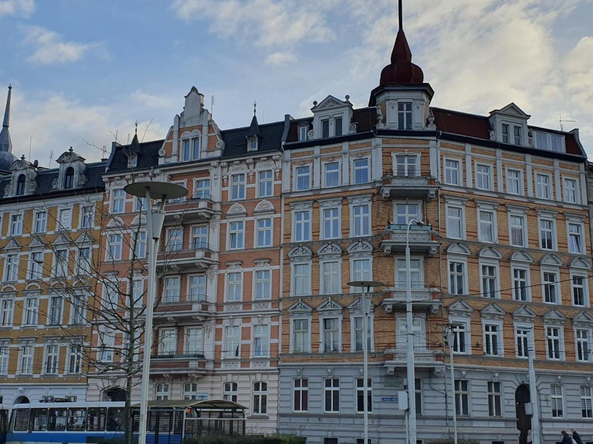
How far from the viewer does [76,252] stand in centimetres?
5248

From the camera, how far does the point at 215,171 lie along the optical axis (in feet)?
160

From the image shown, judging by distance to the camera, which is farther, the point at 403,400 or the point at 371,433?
the point at 371,433

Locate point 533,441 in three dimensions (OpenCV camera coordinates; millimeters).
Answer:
(11757, 10894, 38063)

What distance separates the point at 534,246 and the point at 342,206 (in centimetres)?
1167

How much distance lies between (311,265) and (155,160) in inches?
551

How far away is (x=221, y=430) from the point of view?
116 ft

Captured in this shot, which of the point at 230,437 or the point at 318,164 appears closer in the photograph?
the point at 230,437

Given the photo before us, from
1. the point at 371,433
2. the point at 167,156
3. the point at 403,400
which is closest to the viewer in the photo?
the point at 403,400

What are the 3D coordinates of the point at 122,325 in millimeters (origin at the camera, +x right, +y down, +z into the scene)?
(-5625, 3344, 24654)

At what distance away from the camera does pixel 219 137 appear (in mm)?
49509

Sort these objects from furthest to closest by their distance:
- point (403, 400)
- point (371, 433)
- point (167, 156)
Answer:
point (167, 156) > point (371, 433) > point (403, 400)

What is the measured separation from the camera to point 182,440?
31272 millimetres

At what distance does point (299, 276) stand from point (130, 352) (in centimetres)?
2486

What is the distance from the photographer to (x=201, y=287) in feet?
156

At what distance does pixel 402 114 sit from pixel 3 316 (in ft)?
105

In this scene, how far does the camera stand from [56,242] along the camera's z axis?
176 ft

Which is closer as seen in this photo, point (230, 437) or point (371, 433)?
point (230, 437)

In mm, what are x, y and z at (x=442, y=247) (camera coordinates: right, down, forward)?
(8238, 1418, 43164)

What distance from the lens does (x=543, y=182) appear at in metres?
46.7

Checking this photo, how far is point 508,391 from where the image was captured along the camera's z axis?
1679 inches

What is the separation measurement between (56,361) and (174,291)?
1080 cm

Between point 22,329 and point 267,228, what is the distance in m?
20.4
